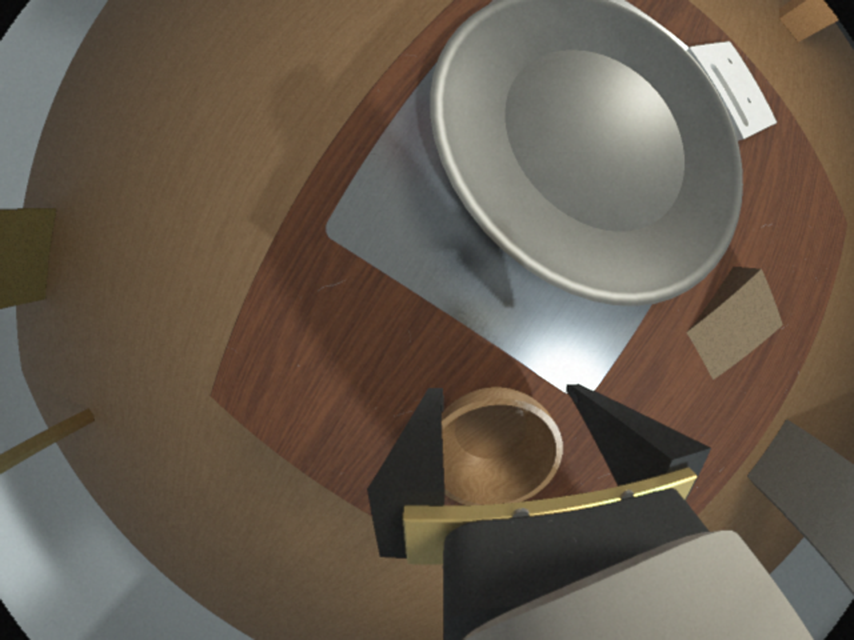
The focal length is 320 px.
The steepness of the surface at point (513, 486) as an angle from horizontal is 81°.
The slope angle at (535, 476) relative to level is 84°.
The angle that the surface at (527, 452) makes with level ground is 58°.
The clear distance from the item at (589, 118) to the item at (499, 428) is 8 centimeters.
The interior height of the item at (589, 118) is 3 centimeters.
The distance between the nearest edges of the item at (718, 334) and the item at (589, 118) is 4 centimeters.
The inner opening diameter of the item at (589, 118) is 27 centimeters.
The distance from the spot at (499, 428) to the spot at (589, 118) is 27 centimeters.
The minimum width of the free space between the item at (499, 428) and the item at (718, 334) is 16 centimeters.
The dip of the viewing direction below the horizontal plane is 77°.
